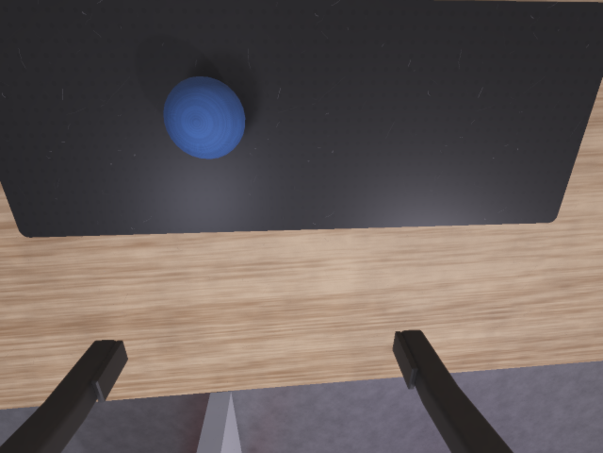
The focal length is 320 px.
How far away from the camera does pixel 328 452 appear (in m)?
1.55

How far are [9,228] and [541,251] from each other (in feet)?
1.97

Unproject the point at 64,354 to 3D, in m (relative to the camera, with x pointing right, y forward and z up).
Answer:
(-0.299, 0.404, -0.161)

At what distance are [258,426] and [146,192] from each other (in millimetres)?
1456

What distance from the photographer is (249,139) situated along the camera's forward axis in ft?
1.03

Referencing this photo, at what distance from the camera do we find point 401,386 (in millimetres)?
1403

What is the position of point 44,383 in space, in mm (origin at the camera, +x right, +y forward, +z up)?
(-337, 420, -206)

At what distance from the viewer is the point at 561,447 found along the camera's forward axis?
1645 millimetres

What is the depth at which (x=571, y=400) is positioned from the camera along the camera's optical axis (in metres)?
1.51

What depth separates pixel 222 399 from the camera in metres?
1.31

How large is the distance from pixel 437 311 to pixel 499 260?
0.10 metres

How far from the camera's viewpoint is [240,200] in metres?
0.34

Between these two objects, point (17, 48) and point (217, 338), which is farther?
point (217, 338)

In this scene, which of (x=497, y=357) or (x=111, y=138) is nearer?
(x=111, y=138)

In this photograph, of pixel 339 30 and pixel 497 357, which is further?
pixel 497 357

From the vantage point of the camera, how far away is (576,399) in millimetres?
1508

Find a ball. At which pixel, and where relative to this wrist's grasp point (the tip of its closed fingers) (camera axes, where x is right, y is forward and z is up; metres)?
[203, 117], offset (-0.058, 0.111, 0.131)

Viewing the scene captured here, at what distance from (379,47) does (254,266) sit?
25.7 cm
